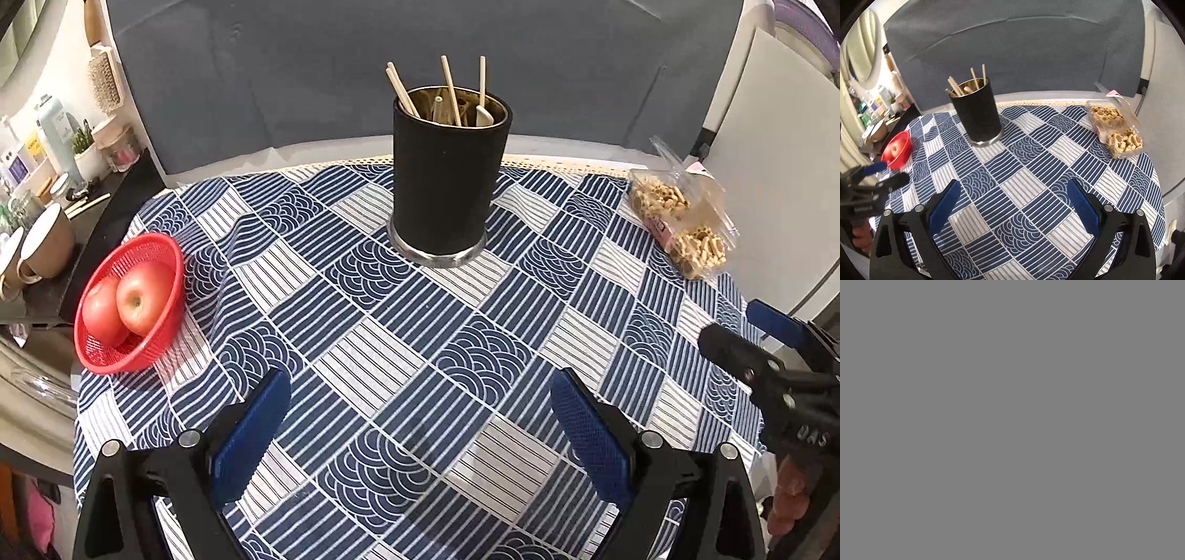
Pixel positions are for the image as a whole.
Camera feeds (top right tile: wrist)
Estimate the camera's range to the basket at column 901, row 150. Looks like 34.0 centimeters.
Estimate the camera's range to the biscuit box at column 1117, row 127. Looks like 28.2 centimeters.
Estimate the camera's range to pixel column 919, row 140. Looks like 44.0 centimeters.
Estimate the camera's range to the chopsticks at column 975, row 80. Looks like 31.4 centimeters.
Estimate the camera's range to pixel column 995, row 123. Looks like 35.1 centimeters.
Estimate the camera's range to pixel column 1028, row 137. Looks like 36.0 centimeters.
